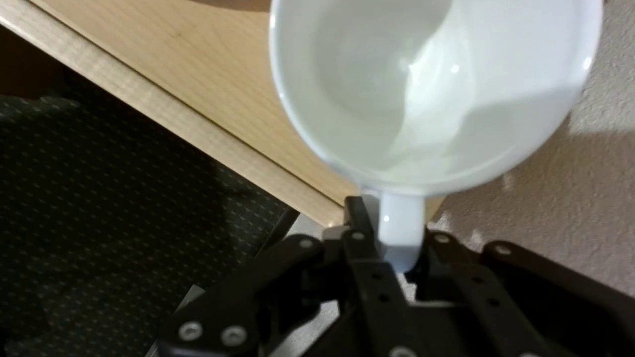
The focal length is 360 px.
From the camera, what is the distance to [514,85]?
13.5cm

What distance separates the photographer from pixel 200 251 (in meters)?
0.926

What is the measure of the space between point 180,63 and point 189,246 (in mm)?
809

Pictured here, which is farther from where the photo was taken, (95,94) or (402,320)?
(95,94)

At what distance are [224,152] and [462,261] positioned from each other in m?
0.148

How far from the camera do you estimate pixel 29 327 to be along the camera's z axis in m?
0.856

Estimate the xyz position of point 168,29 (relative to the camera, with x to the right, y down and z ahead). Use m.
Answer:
(-0.074, -0.075, 0.180)

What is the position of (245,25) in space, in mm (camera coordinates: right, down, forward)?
(-37, -80, 187)

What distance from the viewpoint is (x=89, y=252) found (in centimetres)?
86.6

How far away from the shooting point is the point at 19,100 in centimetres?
78.3

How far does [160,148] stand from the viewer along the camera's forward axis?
2.847 ft

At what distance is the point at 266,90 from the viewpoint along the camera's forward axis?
196mm

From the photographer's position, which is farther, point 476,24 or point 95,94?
point 95,94

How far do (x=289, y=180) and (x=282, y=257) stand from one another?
0.364 feet

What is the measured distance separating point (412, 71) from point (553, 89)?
5.4 centimetres

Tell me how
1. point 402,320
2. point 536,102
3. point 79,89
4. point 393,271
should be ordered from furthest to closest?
point 79,89 → point 536,102 → point 393,271 → point 402,320

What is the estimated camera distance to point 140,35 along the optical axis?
17.8 cm

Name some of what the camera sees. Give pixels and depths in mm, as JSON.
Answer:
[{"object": "white cup", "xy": [436, 94], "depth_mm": 154}]
